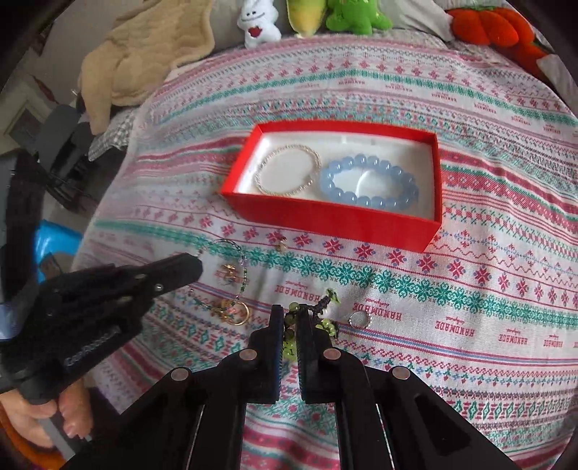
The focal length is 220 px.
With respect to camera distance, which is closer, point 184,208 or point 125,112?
point 184,208

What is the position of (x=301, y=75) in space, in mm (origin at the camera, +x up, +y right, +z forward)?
(302, 19, 288)

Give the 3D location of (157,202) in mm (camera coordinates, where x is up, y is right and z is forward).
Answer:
(73, -187, 268)

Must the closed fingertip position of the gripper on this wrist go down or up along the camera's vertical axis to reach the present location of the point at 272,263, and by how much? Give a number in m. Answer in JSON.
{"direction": "up", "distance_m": 0.028}

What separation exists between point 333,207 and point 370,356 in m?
0.116

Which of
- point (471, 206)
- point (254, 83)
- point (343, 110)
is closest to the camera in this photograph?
point (471, 206)

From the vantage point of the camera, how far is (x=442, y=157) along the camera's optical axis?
0.181 metres

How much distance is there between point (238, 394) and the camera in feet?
0.198

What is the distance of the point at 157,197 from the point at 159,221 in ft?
0.155

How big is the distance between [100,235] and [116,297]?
1.277 ft

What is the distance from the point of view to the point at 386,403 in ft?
0.199

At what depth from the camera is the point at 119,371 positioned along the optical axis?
203 mm

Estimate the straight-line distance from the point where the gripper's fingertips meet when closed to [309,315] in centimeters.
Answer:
2.1

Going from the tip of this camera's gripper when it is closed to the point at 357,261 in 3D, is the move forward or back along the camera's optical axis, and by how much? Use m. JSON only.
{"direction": "forward", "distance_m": 0.054}

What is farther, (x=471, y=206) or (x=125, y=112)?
(x=125, y=112)

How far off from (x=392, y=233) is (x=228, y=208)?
0.572ft

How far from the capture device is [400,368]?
0.068 m

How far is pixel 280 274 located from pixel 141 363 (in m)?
0.199

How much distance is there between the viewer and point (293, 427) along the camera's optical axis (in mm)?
146

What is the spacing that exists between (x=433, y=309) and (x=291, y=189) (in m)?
0.158

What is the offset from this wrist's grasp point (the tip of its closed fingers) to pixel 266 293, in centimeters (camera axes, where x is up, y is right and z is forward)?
(0.1, -2.3, 7.0)

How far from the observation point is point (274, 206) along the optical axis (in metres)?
0.178

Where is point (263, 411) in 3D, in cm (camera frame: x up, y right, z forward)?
(-12.9, -2.2, 15.0)

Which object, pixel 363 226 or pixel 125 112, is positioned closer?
pixel 363 226

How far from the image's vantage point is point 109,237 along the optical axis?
313 millimetres

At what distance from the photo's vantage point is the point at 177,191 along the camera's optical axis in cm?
26.7

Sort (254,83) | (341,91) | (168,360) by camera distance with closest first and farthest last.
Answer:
(168,360) < (341,91) < (254,83)
